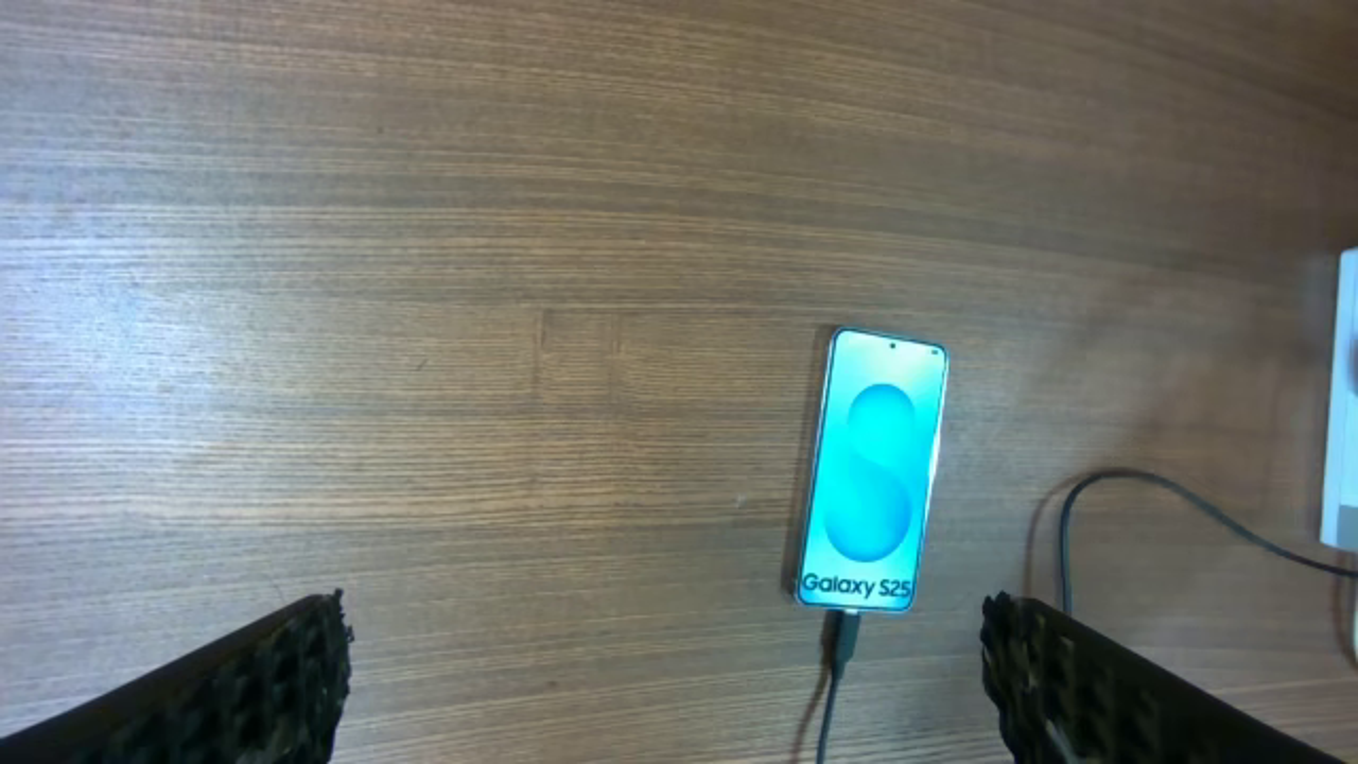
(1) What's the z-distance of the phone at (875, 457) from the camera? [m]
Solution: 0.364 m
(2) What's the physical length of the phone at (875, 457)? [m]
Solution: 0.143 m
